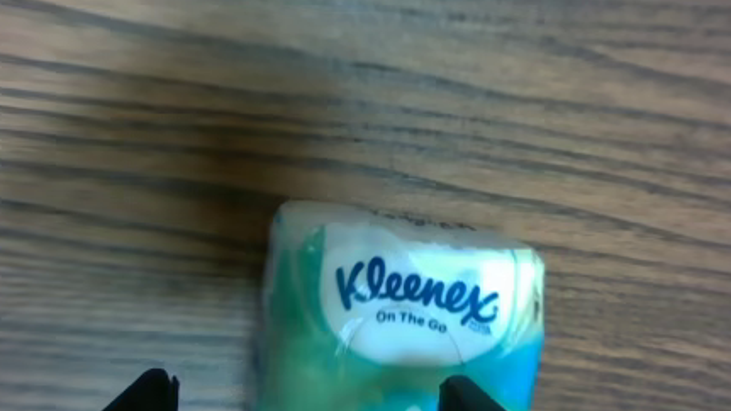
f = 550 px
Ignoring sideways offset, the Kleenex pack located at [404, 304] is ahead of the fingertips along the approach axis by 1.3 cm.
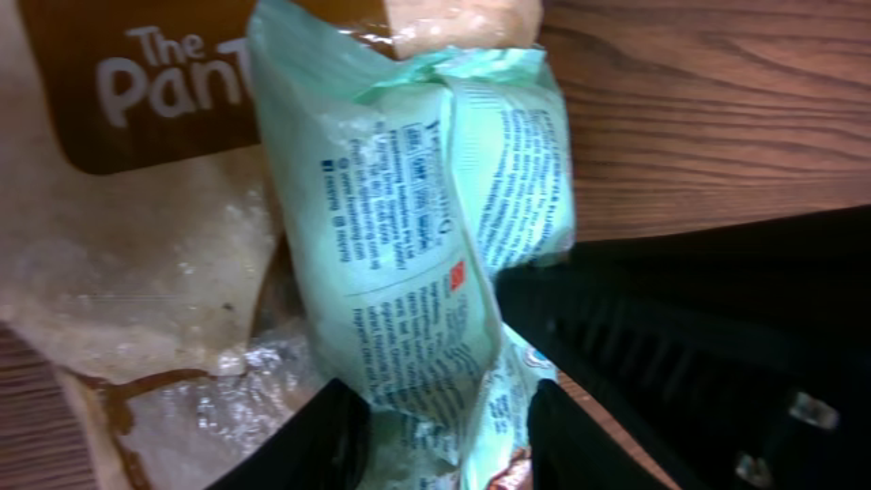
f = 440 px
Ignoring sideways offset, the brown bag located at [138, 124] is ahead of the fingertips along the approach axis by 3.8 cm.
